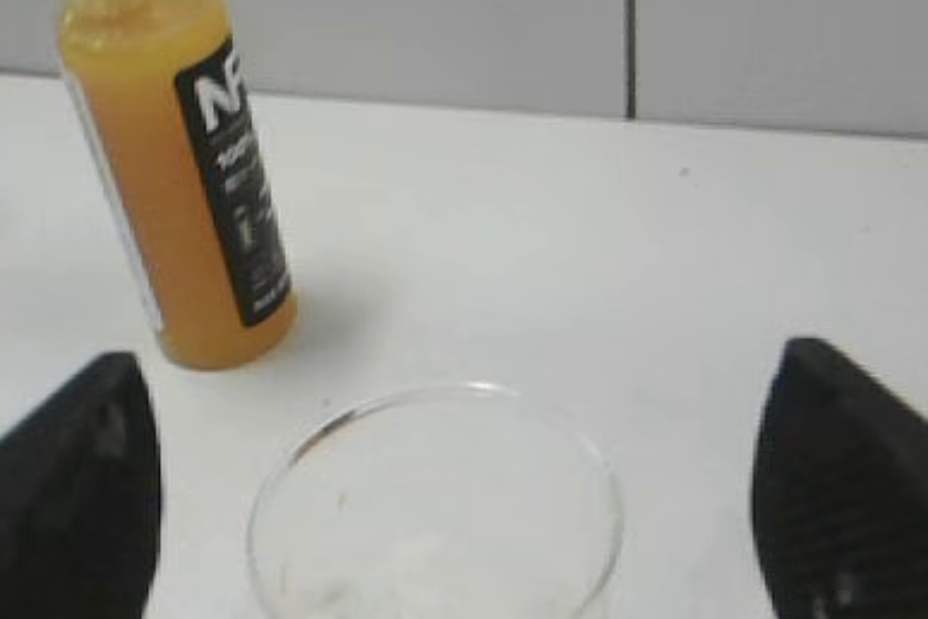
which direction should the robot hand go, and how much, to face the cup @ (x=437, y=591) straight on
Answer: Left 0.4 centimetres / down 15.2 centimetres
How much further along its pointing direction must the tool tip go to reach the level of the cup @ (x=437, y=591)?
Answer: ~14.4 centimetres
